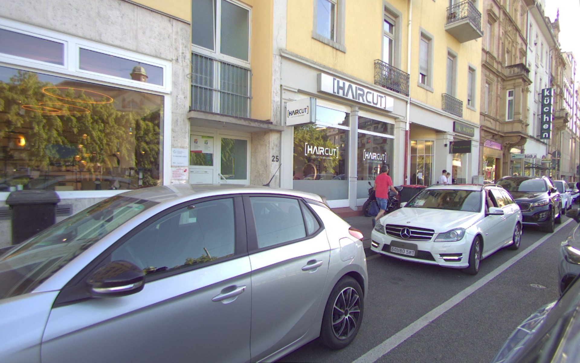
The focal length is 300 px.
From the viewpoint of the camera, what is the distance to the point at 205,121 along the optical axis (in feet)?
22.4

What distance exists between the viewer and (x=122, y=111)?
9392 mm

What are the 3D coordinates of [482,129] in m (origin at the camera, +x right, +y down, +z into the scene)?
(11.95, -2.81, 18.20)

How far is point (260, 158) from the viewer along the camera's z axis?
8030 mm

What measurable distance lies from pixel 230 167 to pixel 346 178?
156 inches

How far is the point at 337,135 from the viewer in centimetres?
1038

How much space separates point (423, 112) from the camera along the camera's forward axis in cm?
1319

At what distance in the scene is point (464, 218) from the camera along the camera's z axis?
5.04m

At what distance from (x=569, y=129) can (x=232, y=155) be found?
5431 cm

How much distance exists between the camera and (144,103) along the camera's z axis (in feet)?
25.1

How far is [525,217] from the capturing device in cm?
720

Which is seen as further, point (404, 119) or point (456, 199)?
point (404, 119)

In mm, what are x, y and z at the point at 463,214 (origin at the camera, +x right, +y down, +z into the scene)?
(3068, 608, 5197)

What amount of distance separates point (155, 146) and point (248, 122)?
2.21 metres

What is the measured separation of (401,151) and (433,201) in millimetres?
5300

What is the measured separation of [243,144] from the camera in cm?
874

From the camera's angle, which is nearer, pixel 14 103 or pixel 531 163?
pixel 14 103

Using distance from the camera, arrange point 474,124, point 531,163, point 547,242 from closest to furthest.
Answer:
point 547,242 → point 474,124 → point 531,163

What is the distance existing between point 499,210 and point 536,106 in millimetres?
30558

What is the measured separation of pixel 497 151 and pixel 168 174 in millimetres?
22152

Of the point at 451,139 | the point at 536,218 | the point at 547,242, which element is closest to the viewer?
the point at 547,242

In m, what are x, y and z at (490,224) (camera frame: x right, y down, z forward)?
(3.61, 0.79, 5.29)

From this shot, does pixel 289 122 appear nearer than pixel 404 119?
Yes
